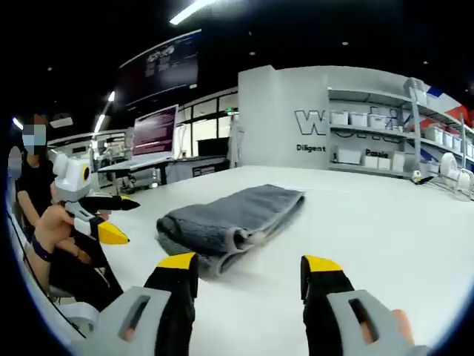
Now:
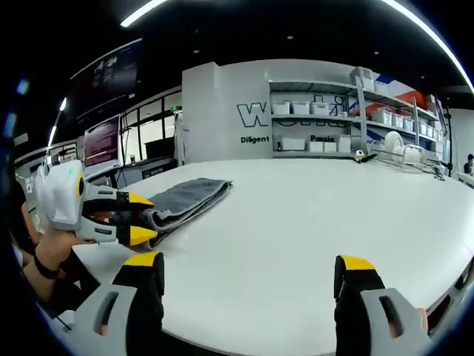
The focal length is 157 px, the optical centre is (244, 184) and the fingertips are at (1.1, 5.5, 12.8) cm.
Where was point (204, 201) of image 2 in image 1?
[284, 214]
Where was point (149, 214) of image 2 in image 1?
[229, 233]
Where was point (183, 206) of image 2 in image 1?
[261, 219]
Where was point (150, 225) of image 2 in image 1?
[226, 245]
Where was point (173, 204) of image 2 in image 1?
[249, 215]
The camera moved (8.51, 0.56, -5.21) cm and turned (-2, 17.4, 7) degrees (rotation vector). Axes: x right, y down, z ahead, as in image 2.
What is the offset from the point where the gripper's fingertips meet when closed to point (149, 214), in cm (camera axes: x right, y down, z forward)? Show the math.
Same point in image 1: (229, 233)
Lens distortion: too large to triangulate
Depth by eye ≈ 20.6 cm
Right of the camera ≈ -14.5 cm
Down from the camera ≈ 4.6 cm
From the fingertips = (right, down, depth) − fingertips = (-14.5, 4.6, 20.6) − (1.1, 5.5, 12.8) = (-15.6, -0.9, 7.8) cm
Between the fingers? no
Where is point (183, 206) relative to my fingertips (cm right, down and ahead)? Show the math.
Same point in image 1: (261, 219)
Lens distortion: too large to triangulate
Depth by eye ≈ 32.0 cm
Right of the camera ≈ -13.3 cm
Down from the camera ≈ 4.7 cm
From the fingertips = (right, down, depth) − fingertips = (-13.3, 4.7, 32.0) − (1.1, 5.5, 12.8) = (-14.4, -0.8, 19.2) cm
Between the fingers? no
